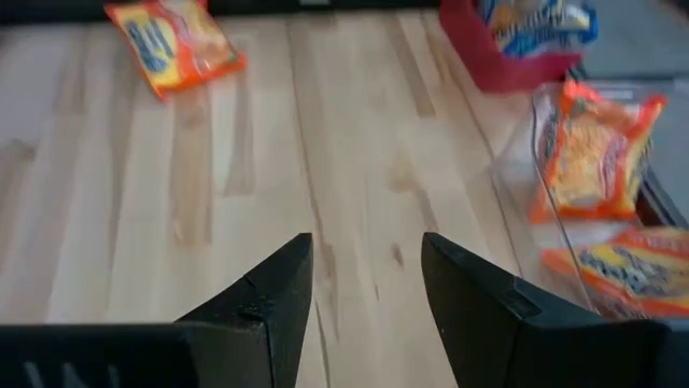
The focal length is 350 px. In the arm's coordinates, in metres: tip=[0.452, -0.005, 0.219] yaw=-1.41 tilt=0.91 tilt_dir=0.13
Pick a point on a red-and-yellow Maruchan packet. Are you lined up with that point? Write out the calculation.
Red-and-yellow Maruchan packet: pixel (594, 143)
Spot straight below the gripper: (345, 350)
Gap right in the picture ~ 0.234 m
Gap up in the picture ~ 0.172 m
Picture right, in the arm's axes = (cos(yaw), sin(yaw)) = (cos(-1.41), sin(-1.41)) = (0.160, -0.987)
Picture up, in the arm's axes = (-sin(yaw), cos(yaw)) = (0.987, 0.160)
Move = gap right * picture right + gap up * picture up = 0.234 * (0.160, -0.987) + 0.172 * (0.987, 0.160) = (0.207, -0.203) m
Goal = tip + move = (0.452, -0.005) + (0.207, -0.203) = (0.659, -0.208) m
Distance to move = sqrt(0.207**2 + (-0.203)**2) = 0.290 m
Lined up (within 0.02 m)? 0.290 >= 0.02, so no
